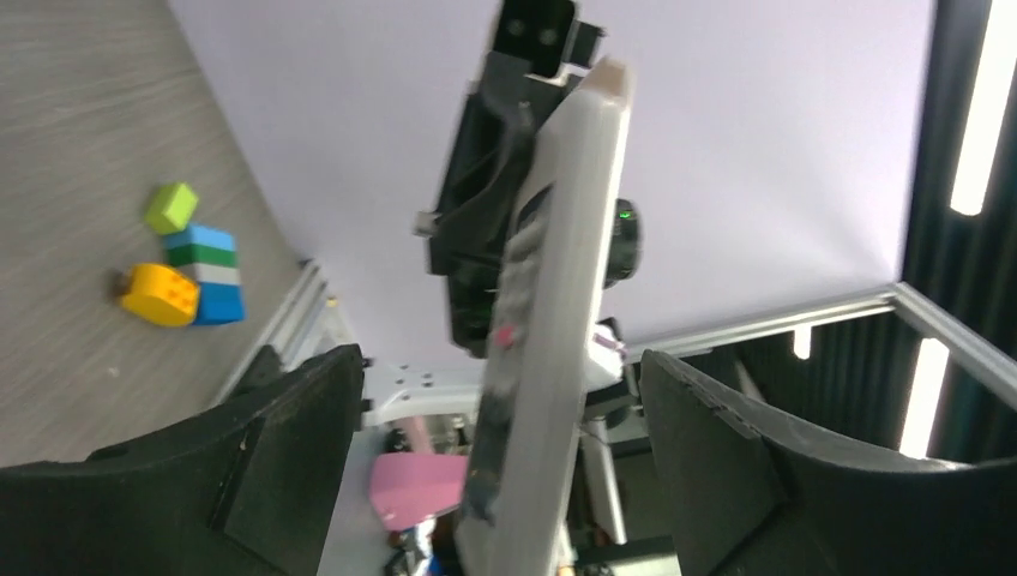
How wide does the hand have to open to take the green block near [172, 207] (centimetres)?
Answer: Roughly 5.7 cm.
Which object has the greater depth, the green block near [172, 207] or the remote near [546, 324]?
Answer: The green block.
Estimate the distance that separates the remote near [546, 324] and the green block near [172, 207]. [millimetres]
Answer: Roughly 515 mm.
